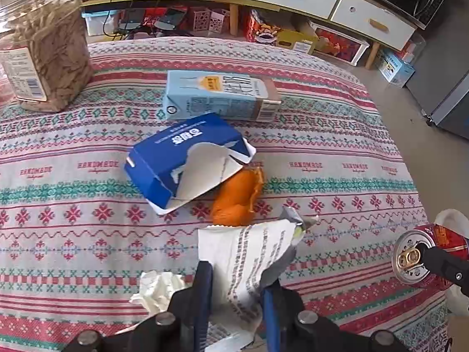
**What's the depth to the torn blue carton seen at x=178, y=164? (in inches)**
8.0

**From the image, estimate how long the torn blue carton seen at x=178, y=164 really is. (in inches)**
4.1

